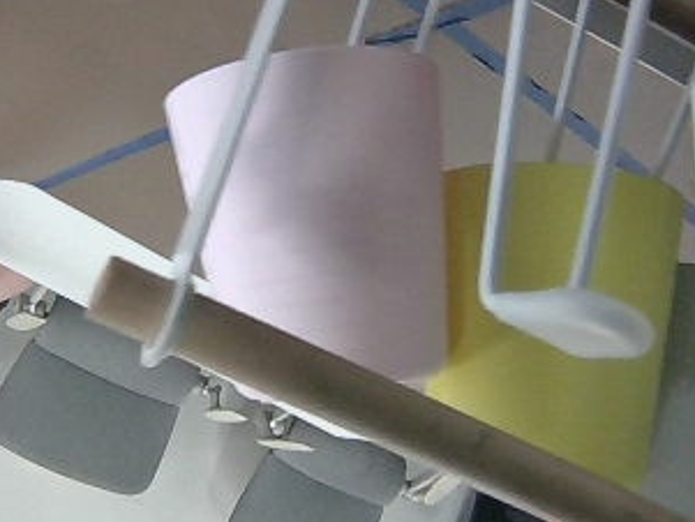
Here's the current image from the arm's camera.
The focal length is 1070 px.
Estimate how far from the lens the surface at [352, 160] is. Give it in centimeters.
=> 26.0 centimeters
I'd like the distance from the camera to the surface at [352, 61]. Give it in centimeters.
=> 26.3 centimeters
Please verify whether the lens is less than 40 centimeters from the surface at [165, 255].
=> no
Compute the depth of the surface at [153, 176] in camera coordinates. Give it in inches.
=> 24.4 inches
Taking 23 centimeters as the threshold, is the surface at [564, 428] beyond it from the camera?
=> yes
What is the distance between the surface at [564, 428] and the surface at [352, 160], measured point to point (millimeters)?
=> 89 millimeters
